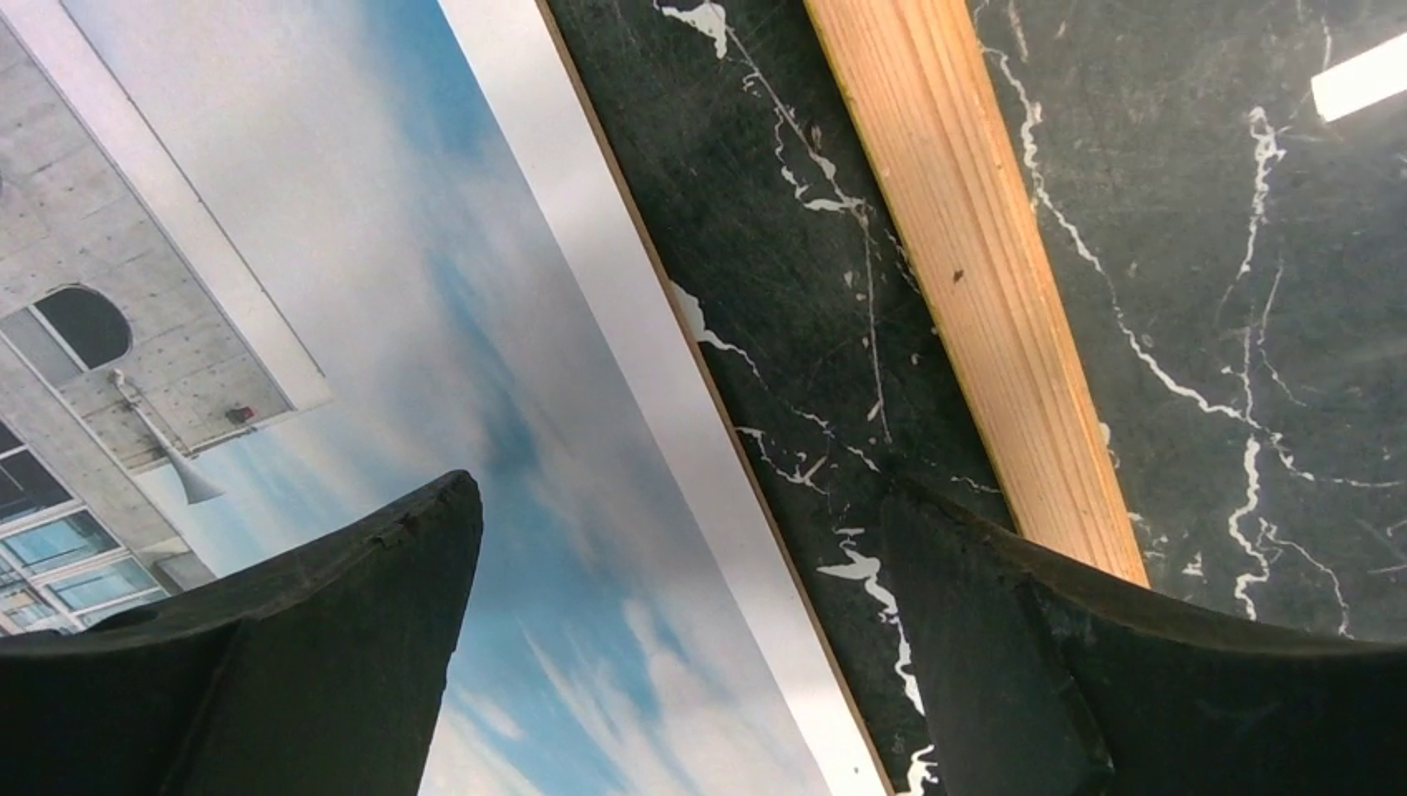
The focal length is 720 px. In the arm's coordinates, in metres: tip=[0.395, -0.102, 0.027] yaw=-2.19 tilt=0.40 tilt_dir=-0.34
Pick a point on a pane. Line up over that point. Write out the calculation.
Pane: at (65, 539)
Going straight down, the gripper lands at: (681, 480)
Gap right in the picture: about -0.162 m
Gap up in the picture: about -0.032 m
Picture right, in the arm's axes = (cos(yaw), sin(yaw)) = (cos(-2.19), sin(-2.19)) = (-0.580, -0.814)
Picture up, in the arm's axes = (-sin(yaw), cos(yaw)) = (0.814, -0.580)
Move = gap right * picture right + gap up * picture up = -0.162 * (-0.580, -0.814) + (-0.032) * (0.814, -0.580) = (0.068, 0.150) m
Target = tip + move = (0.395, -0.102) + (0.068, 0.150) = (0.463, 0.048) m
Distance to move = sqrt(0.068^2 + 0.150^2) = 0.165 m
Lined up before moving (within 0.02 m)? 0.165 >= 0.02, so no
